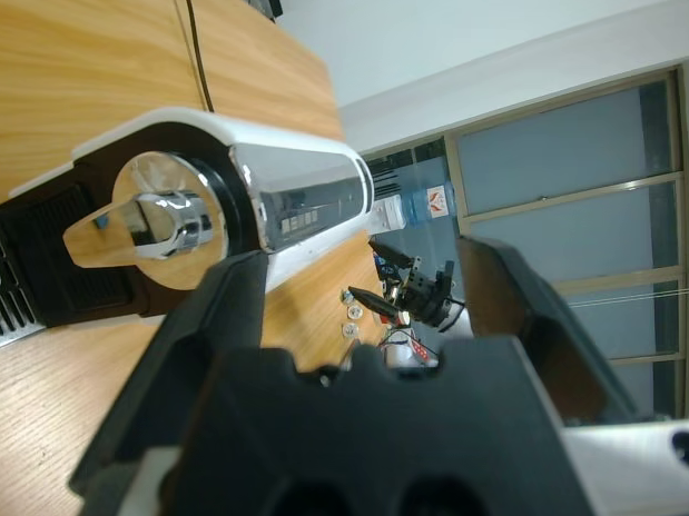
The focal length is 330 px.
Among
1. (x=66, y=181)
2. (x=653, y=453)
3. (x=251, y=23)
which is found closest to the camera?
(x=653, y=453)

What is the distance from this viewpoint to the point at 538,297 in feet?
0.25

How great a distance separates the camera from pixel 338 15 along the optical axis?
226.3 centimetres

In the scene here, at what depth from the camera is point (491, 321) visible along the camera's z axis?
0.10 m

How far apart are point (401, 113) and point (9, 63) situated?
2.27 m

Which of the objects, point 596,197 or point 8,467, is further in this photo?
point 596,197

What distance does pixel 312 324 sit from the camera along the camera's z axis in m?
0.62

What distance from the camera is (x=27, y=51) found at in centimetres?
26.5

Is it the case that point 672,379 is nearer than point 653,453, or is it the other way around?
point 653,453

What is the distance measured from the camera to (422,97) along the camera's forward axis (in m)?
2.21

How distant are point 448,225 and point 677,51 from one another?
5.093 ft

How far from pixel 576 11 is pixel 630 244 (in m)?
1.46

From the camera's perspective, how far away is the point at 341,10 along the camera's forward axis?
2.25 metres

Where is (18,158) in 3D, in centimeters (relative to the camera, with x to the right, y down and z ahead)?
(-24.2, -7.4, 24.9)

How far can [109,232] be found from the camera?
0.14 m

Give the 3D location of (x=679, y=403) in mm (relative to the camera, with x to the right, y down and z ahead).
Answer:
(2445, 1055, 2221)

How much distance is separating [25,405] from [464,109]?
7.879 feet

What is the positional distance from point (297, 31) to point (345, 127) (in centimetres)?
71.4

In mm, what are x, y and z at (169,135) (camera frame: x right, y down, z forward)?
(-81, -57, 159)

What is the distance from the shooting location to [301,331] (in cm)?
58.1

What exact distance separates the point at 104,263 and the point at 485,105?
2.39 meters

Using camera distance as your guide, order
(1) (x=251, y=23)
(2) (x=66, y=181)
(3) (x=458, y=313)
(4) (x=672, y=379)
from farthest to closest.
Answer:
(4) (x=672, y=379), (1) (x=251, y=23), (3) (x=458, y=313), (2) (x=66, y=181)

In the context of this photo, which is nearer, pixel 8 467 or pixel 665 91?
pixel 8 467
